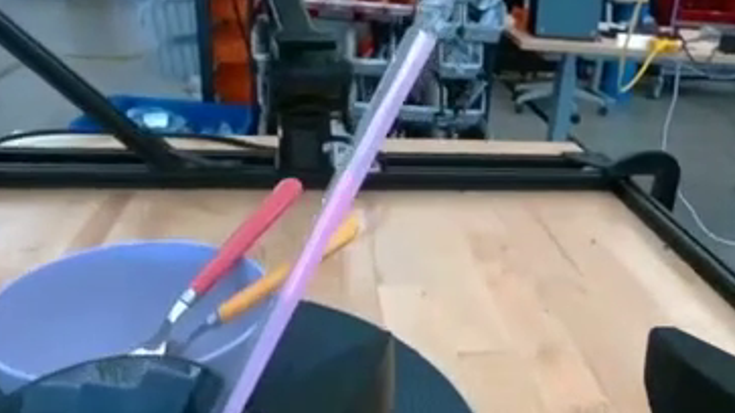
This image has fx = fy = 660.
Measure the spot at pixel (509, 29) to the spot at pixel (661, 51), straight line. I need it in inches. It's about 21 in.
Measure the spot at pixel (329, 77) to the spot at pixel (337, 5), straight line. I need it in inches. It's about 66 in.
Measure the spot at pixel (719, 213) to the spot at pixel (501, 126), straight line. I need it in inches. It's about 51 in.
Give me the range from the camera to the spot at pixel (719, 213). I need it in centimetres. 280 cm from the camera.
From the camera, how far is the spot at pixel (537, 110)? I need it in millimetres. Close to 3894 mm.
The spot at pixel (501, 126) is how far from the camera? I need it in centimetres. About 365 cm from the camera.
